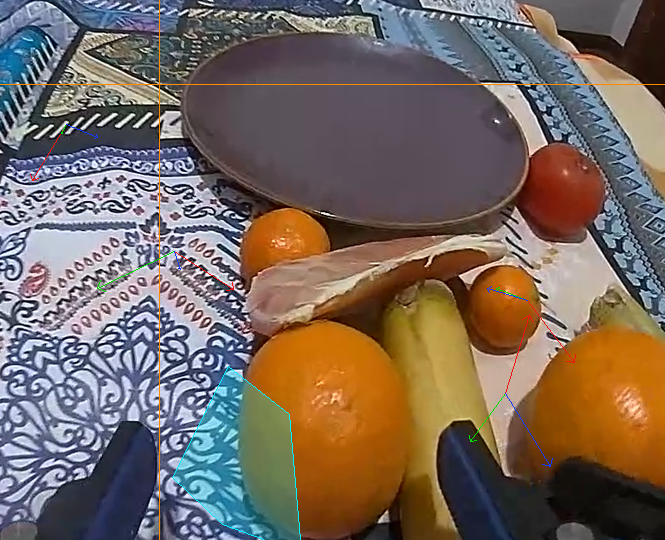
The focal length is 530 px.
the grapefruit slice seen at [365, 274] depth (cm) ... 16
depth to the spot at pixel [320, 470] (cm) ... 12
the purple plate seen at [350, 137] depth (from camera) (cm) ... 29
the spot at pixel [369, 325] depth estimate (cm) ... 19
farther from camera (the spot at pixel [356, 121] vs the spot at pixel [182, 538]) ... spot at pixel [356, 121]
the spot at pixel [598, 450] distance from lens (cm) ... 13
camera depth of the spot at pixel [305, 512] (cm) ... 13
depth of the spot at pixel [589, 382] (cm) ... 15
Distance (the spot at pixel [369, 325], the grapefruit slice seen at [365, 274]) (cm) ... 3
